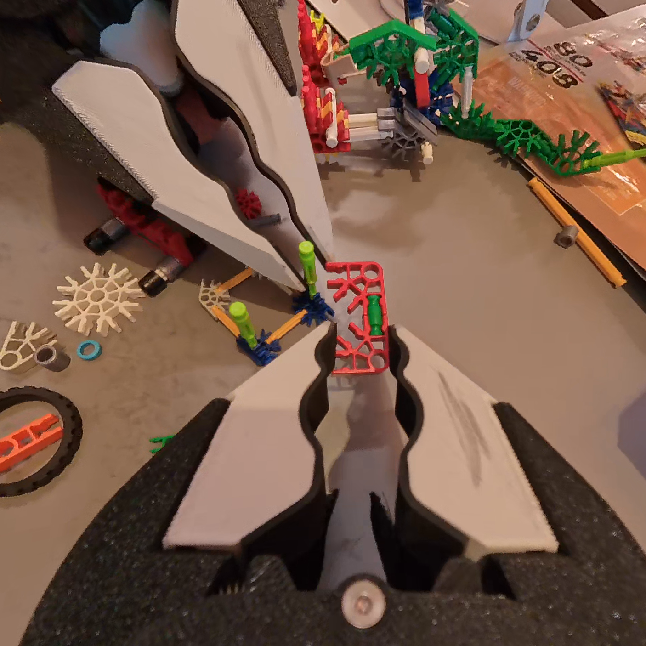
The point at 110,310 and the point at 307,45: distance?
Options: 36cm | 18cm
Answer: 18cm
How far does the camera sit from the point at 617,300?
Options: 10cm | 20cm | 38cm
Answer: 20cm
What's the camera's distance to the point at 431,477?
Options: 7cm | 11cm | 19cm
Answer: 7cm
I want to know how far the point at 617,300 is from the point at 325,422.
Options: 18cm | 9cm
Answer: 18cm
i need the depth for the point at 325,422
Options: 17cm | 12cm
Answer: 17cm
distance from the point at 431,477 to the point at 603,378?
Options: 17cm | 8cm
Answer: 17cm
